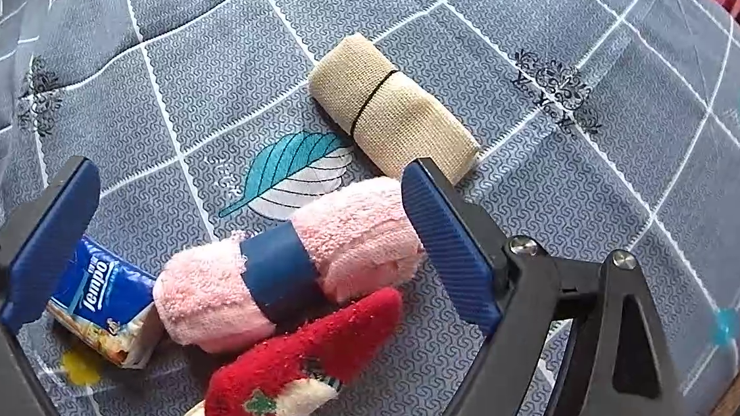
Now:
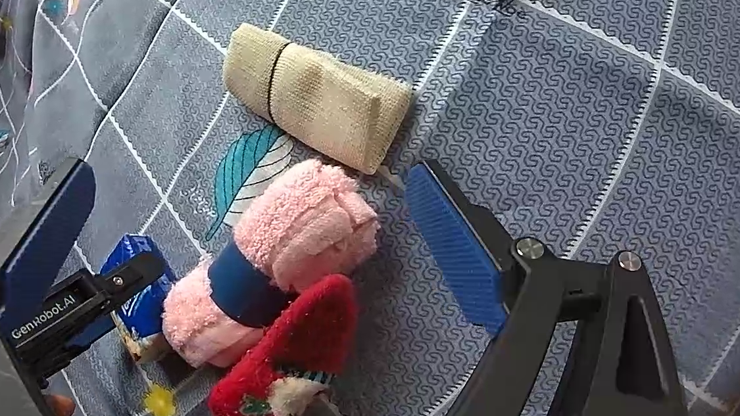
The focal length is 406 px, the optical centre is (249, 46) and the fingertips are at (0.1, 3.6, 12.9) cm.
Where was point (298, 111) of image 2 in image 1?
[389, 132]
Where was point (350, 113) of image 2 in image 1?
[445, 155]
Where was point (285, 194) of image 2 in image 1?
[370, 199]
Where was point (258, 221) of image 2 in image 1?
[333, 216]
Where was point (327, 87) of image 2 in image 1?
[432, 124]
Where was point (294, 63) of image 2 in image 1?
[401, 91]
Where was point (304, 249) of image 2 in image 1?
[371, 256]
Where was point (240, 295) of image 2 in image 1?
[276, 283]
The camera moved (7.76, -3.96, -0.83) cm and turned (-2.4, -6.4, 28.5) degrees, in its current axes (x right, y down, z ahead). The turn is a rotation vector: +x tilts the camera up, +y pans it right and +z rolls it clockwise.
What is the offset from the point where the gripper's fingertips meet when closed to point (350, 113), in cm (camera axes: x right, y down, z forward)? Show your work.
Same point in image 1: (445, 155)
Lens distortion: too large to triangulate
Estimated depth ≈ 16.5 cm
Right of the camera = (x − centre x) × depth ÷ focal length = (350 − 249) × 16.5 ÷ 406 = 4.1 cm
Down from the camera = (y − centre y) × depth ÷ focal length = (113 − 46) × 16.5 ÷ 406 = 2.7 cm
From the fingertips = (right, down, depth) − fingertips = (4.1, 2.7, 16.5) − (0.1, 3.6, 12.9) = (4.0, -0.9, 3.6) cm
Between the fingers? no
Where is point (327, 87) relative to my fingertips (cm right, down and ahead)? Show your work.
Same point in image 1: (432, 124)
Lens distortion: too large to triangulate
Estimated depth ≈ 17.7 cm
Right of the camera = (x − centre x) × depth ÷ focal length = (327 − 249) × 17.7 ÷ 406 = 3.4 cm
Down from the camera = (y − centre y) × depth ÷ focal length = (87 − 46) × 17.7 ÷ 406 = 1.8 cm
From the fingertips = (right, down, depth) − fingertips = (3.4, 1.8, 17.7) − (0.1, 3.6, 12.9) = (3.3, -1.8, 4.8) cm
Between the fingers? no
